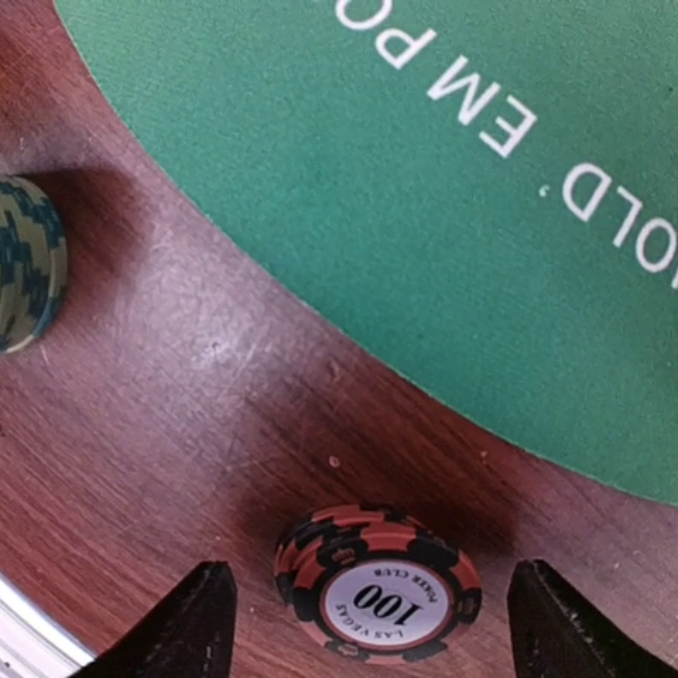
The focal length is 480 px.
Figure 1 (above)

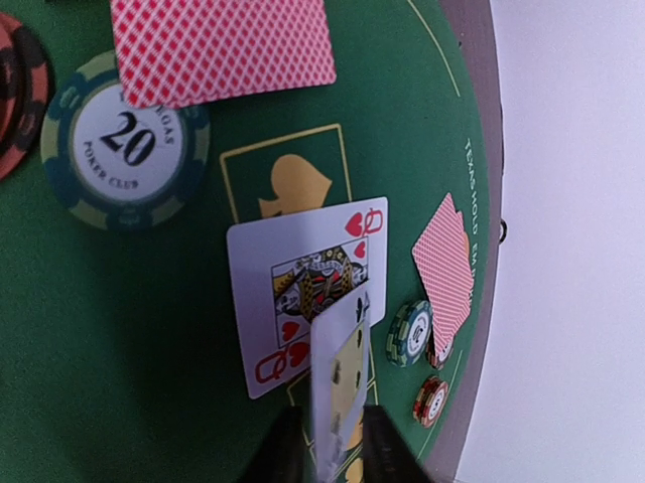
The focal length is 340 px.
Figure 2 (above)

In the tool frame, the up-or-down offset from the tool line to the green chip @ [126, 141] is eight centimetres up.
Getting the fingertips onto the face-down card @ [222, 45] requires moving three centimetres left, ten centimetres up and two centimetres forward.
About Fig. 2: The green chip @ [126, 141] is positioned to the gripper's left.
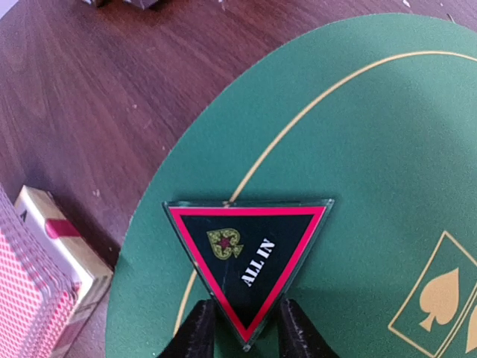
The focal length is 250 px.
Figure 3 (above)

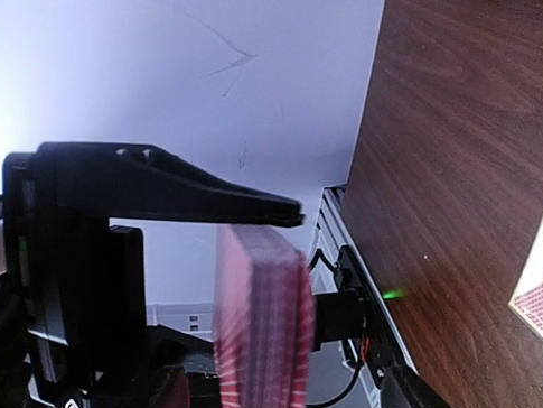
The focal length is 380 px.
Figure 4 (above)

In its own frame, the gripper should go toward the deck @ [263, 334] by one centimetre left and two centimetres up.
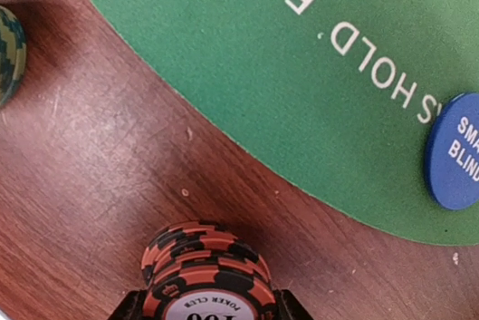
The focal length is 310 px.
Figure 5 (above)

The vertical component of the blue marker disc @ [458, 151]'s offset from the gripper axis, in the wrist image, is five centimetres up.
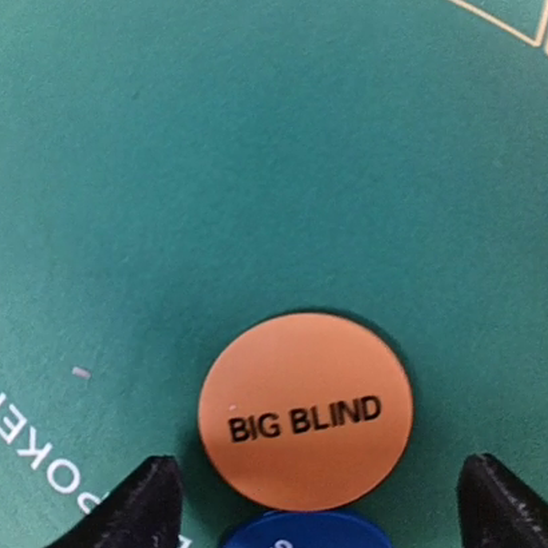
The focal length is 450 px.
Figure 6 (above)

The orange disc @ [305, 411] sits two centimetres from the gripper's fingertips.
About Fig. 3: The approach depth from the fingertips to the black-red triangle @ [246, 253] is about one centimetre.
